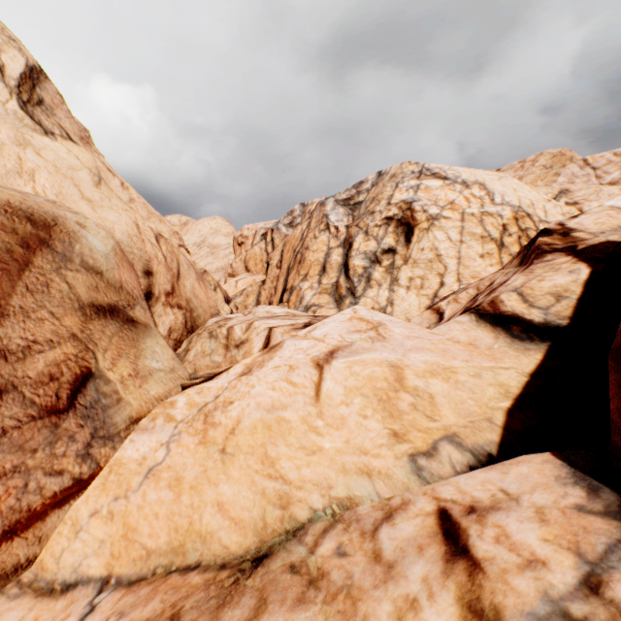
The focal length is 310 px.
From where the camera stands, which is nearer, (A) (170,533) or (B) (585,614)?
(B) (585,614)

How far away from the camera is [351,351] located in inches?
246

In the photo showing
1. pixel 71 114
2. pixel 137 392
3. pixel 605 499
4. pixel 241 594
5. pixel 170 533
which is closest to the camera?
pixel 605 499

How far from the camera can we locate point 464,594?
96.3 inches

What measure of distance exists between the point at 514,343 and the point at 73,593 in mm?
8217

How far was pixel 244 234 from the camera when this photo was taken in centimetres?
4412

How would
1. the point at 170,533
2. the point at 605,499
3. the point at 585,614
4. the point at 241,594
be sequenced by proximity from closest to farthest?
the point at 585,614 → the point at 605,499 → the point at 241,594 → the point at 170,533

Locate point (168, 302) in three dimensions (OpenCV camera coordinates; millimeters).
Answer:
(-4732, -275, 10336)

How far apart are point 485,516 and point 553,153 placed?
267ft

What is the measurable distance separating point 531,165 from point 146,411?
269ft

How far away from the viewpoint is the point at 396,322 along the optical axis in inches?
287

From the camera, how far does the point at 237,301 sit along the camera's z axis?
29469 mm

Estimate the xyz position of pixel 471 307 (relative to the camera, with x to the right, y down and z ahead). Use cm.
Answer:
(385, -8, 745)

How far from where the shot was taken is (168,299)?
10.4 metres

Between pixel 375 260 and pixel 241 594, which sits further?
pixel 375 260

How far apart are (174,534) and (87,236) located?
6.21 metres

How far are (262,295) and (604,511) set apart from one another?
90.4 ft

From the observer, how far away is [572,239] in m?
7.14

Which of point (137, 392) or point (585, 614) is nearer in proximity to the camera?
point (585, 614)

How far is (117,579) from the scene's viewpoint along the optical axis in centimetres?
441

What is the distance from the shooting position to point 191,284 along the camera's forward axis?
1218 cm

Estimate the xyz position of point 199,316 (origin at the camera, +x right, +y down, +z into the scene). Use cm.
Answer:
(-434, 25, 1212)

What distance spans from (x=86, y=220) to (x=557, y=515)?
9.42 metres
